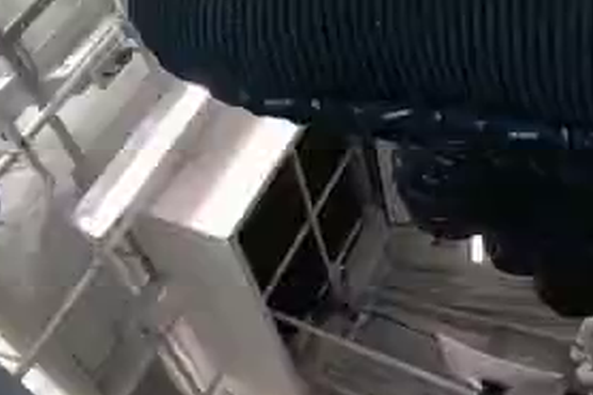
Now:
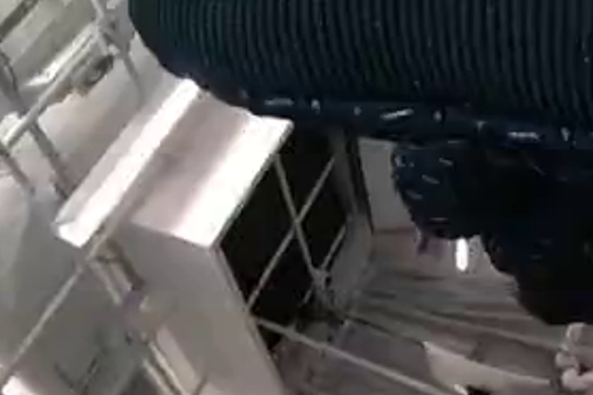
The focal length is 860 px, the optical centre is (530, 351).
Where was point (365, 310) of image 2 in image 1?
[381, 304]
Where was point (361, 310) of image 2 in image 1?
[376, 304]
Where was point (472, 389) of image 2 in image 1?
[486, 383]
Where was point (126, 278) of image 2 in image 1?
[144, 270]
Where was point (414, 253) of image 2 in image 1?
[429, 247]
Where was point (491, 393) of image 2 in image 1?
[506, 388]
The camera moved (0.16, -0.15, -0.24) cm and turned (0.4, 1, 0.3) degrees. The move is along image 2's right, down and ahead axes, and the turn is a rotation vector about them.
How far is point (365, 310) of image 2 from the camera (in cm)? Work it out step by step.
Same point in image 1: (381, 304)
Lens distortion: small
Corrected for the turn = (381, 304) rotated by (-0.4, -1, -0.3) degrees = (365, 311)
Shift in y = 311 - 310 = 1 px, too small to triangulate
Estimated depth: about 495.8 cm
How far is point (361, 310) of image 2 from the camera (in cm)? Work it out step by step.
Same point in image 1: (376, 304)
Lens distortion: small
Corrected for the turn = (376, 304) rotated by (-0.4, -1, -0.3) degrees = (360, 311)
Shift in x = 360 - 361 = -1 px, too small to triangulate
Estimated depth: about 495.7 cm
